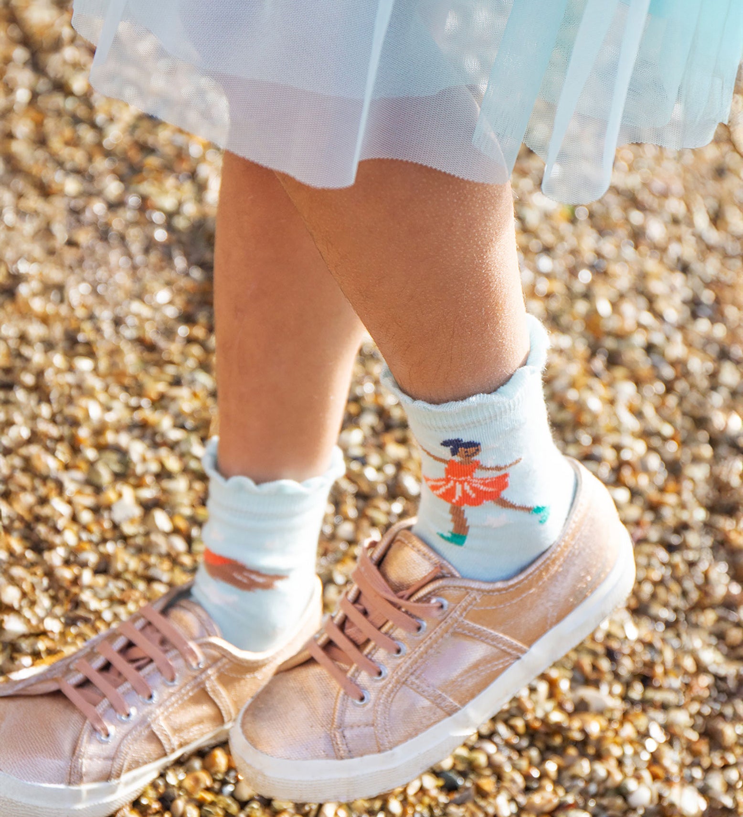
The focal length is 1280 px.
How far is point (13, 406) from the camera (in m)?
0.724
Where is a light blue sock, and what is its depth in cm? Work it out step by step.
Location: (492, 472)
Opposite edges: (484, 580), (529, 318)
Apparent size = √((529 - 484)² + (580 - 318)²) = 266 px
Actual size ≈ 10.7 cm
Depth = focal length × actual size / apparent size = 1280 × 10.7 / 266 = 51.5 cm
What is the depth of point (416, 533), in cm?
54.8
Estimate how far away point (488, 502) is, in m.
0.512
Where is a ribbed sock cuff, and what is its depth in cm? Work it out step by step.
Location: (484, 405)
Opposite edges: (410, 425), (543, 371)
Apparent size = √((543 - 410)² + (425 - 371)²) = 144 px
Actual size ≈ 5.5 cm
Depth = focal length × actual size / apparent size = 1280 × 5.5 / 144 = 48.9 cm
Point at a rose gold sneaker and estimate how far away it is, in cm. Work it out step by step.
Location: (426, 657)
Opposite edges: (246, 774), (625, 529)
Apparent size = √((625 - 246)² + (774 - 529)²) = 451 px
Actual size ≈ 19.0 cm
Depth = focal length × actual size / apparent size = 1280 × 19.0 / 451 = 53.9 cm
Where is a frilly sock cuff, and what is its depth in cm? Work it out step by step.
Location: (268, 490)
Opposite edges: (209, 485), (330, 487)
Apparent size = √((330 - 209)² + (487 - 485)²) = 121 px
Actual size ≈ 5.3 cm
Depth = focal length × actual size / apparent size = 1280 × 5.3 / 121 = 56.1 cm
